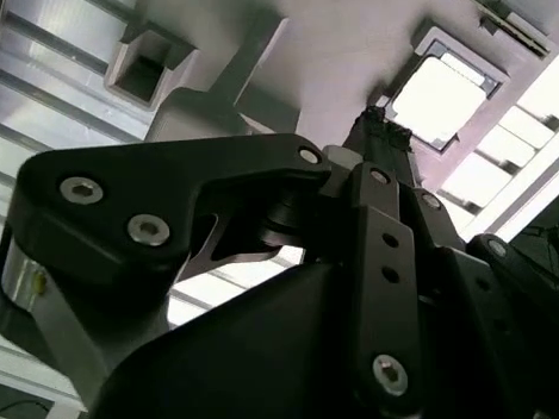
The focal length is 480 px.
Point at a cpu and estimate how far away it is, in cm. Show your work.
Pixel: (436, 99)
Endpoints: (408, 81), (464, 124)
Apparent size = √((464 - 408)² + (124 - 81)²) = 71 px
Actual size ≈ 4.3 cm
Distance from the camera = focal length × actual size / apparent size = 480 × 4.3 / 71 = 29.1 cm
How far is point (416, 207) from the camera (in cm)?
12.2
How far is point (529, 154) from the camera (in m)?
0.314
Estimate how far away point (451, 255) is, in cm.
10.0
